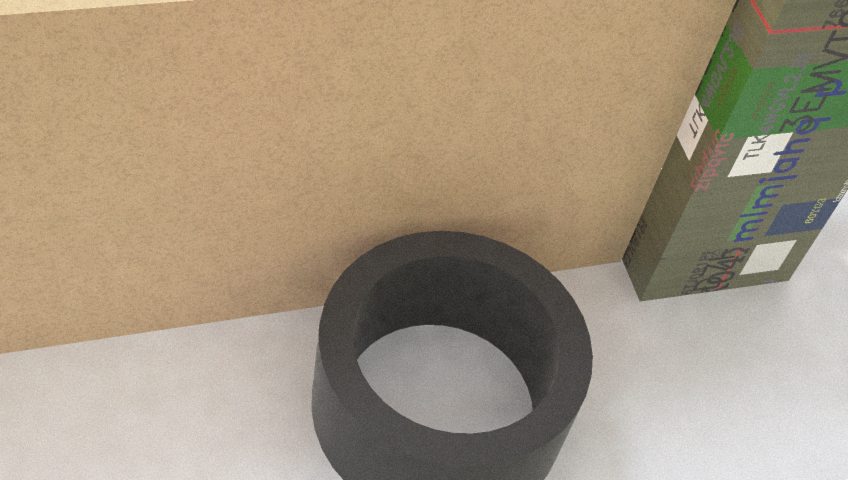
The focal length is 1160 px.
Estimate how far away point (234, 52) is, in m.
0.36
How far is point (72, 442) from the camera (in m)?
0.43
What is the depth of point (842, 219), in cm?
55.1
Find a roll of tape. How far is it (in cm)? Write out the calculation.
Pixel: (473, 303)
Edge pixels: (316, 355), (592, 355)
Span in pixels = 592 - 316 = 276 px
True span: about 10.1 cm
Distance = focal length * true span / span in pixels = 1160 * 10.1 / 276 = 42.4 cm
